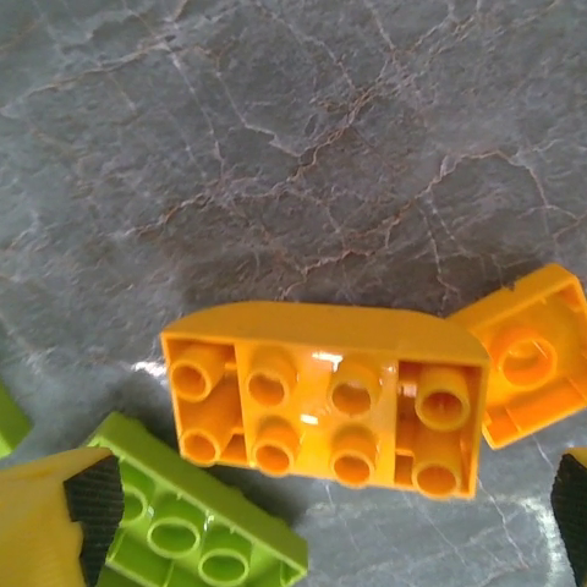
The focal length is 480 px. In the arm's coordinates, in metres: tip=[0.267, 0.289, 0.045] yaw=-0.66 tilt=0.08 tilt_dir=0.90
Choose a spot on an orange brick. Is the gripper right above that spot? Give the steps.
Orange brick: at (323, 410)
Going straight down, the gripper lands at: (337, 468)
Error right in the picture ≈ -0.003 m
Error up in the picture ≈ 0.012 m
Picture right, in the arm's axes = (cos(yaw), sin(yaw)) = (cos(-0.66), sin(-0.66)) = (0.790, -0.613)
Picture up, in the arm's axes = (-sin(yaw), cos(yaw)) = (0.613, 0.790)
Move = error right × picture right + error up × picture up = -0.003 × (0.790, -0.613) + 0.012 × (0.613, 0.790) = (0.005, 0.011) m
Goal = tip + move = (0.267, 0.289) + (0.005, 0.011) = (0.272, 0.300) m
Distance to move = √(0.005² + 0.011²) = 0.012 m
Lined up (within 0.02 m)? 0.012 < 0.02, so yes
